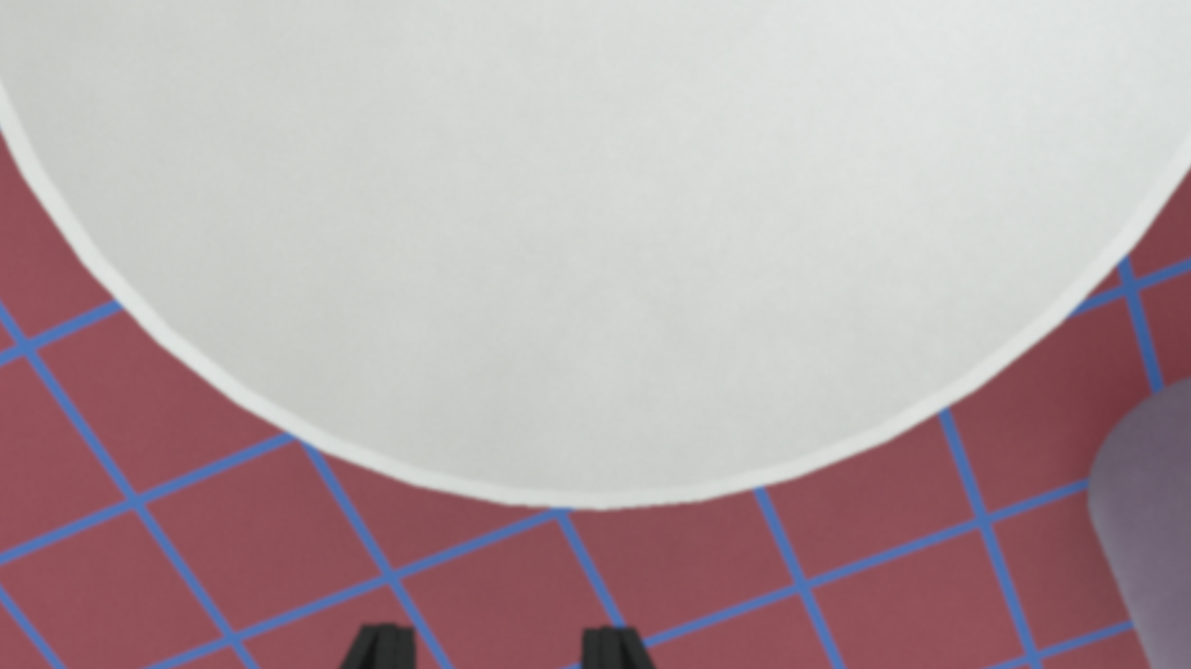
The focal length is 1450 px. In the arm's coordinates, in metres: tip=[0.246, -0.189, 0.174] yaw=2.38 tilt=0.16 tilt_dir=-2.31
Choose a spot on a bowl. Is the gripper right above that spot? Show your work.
Bowl: at (605, 124)
Going straight down, the gripper lands at: (507, 147)
Error right in the picture ≈ 0.017 m
Error up in the picture ≈ 0.004 m
Picture right, in the arm's axes = (cos(yaw), sin(yaw)) = (cos(2.38), sin(2.38)) = (-0.724, 0.690)
Picture up, in the arm's axes = (-sin(yaw), cos(yaw)) = (-0.690, -0.724)
Move = error right × picture right + error up × picture up = 0.017 × (-0.724, 0.690) + 0.004 × (-0.690, -0.724) = (-0.015, 0.009) m
New position = tip + move = (0.246, -0.189) + (-0.015, 0.009) = (0.231, -0.180) m
Length of the move = √((-0.015)² + 0.009²) = 0.017 m
Lined up (within 0.02 m)? 0.017 < 0.02, so yes
